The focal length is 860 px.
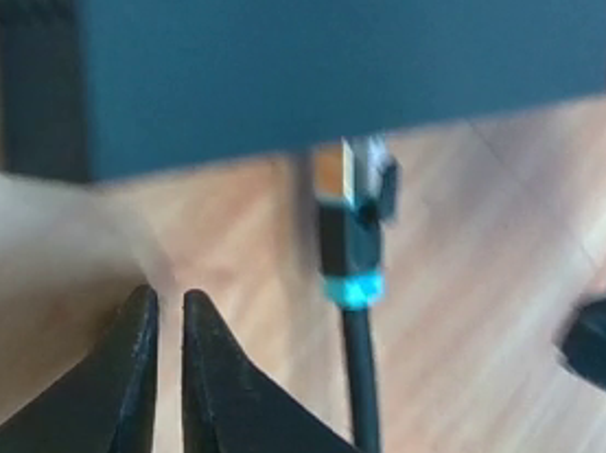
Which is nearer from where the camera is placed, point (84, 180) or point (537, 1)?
point (84, 180)

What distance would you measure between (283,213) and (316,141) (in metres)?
0.037

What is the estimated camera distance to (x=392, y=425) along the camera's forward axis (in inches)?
8.56

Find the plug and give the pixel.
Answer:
[351, 228]

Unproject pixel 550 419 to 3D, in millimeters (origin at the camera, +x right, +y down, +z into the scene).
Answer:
(76, 60, 285)

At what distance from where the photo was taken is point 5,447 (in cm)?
7.8

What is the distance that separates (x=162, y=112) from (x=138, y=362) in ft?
0.112

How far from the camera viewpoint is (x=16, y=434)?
0.082m

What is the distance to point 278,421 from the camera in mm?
91

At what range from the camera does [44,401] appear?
91 mm

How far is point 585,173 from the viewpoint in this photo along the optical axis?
0.281 metres

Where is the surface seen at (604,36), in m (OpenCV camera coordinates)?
(0.072, -0.046, 0.218)

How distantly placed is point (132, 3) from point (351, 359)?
0.312 ft

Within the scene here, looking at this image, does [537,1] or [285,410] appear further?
[537,1]

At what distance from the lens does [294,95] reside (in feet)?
0.446

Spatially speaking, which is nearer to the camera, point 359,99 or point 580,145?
point 359,99

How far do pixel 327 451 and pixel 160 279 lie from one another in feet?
0.249

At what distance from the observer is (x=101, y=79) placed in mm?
108
